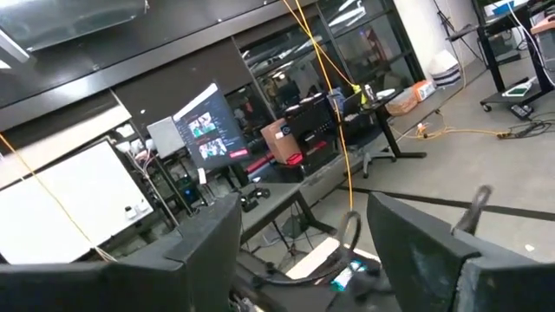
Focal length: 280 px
- Need to know if the spot at 447,260 is further from the camera than the spot at 370,94. Return a boolean.
- false
- Need depth of the spot at 109,29 from the camera.
- 3.22 meters
- Estimate, in the real 3D scene, the distance from the spot at 447,260 to the spot at 212,238.
- 0.06 meters
- Give the depth of the spot at 19,78 relative to the camera.
- 2.90 meters
- Of the spot at 310,124 and the spot at 212,238, which sits deeper in the scene?
- the spot at 310,124
- Give me the depth of the spot at 431,111.
- 4.05 meters
